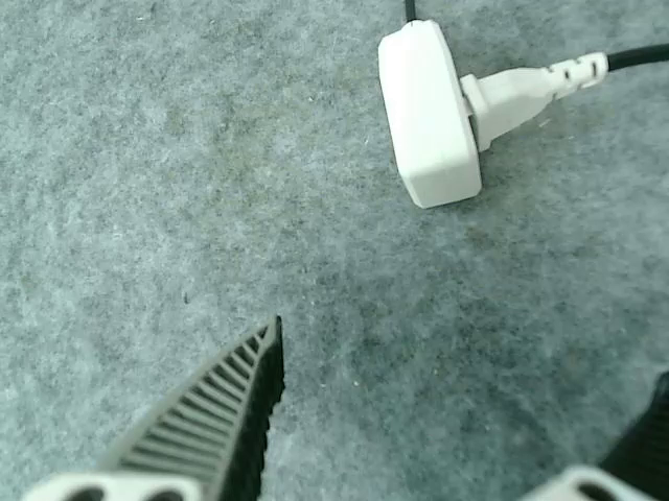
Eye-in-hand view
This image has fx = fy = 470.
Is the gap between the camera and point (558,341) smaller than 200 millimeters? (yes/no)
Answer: Yes.
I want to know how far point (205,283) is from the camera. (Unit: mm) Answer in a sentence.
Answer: I'd estimate 164 millimeters.
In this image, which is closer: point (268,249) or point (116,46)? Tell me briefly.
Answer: Point (268,249), it seems.
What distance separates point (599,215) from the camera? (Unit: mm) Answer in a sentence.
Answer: I'd estimate 134 millimeters.
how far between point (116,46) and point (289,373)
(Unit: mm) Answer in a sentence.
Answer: That's roughly 159 millimeters.
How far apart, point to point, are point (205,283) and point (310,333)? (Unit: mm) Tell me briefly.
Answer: Close to 43 millimeters.
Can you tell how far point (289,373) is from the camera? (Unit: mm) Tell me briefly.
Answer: Around 148 millimeters.
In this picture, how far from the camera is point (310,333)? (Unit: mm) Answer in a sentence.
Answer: Its depth is about 149 millimeters.
